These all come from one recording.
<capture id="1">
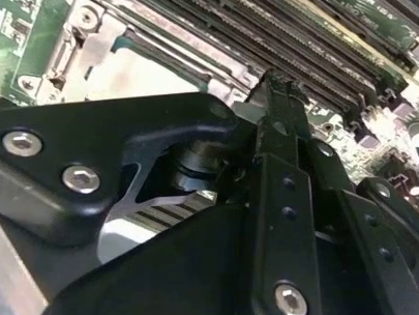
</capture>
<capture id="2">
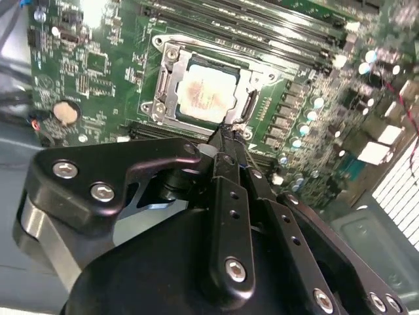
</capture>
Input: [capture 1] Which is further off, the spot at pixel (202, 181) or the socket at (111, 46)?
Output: socket at (111, 46)
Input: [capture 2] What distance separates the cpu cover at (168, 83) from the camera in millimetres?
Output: 210
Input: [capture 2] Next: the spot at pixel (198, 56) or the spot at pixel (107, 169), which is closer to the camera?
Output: spot at pixel (107, 169)
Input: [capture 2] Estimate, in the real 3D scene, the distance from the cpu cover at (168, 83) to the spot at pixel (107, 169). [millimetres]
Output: 147
